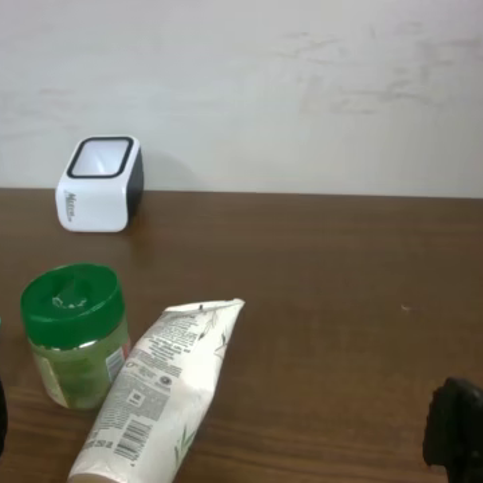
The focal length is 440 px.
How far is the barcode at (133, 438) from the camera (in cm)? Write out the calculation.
Real span ≈ 2.0 cm
Endpoints: (124, 456), (141, 424)
Span in the image = sqrt((141 - 124)^2 + (456 - 424)^2) = 36 px
Distance from the camera = focal length * real span / span in the image = 440 * 2.0 / 36 = 24.4 cm
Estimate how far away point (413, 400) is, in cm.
30.1
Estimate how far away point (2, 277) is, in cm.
47.0
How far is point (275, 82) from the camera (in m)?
0.554
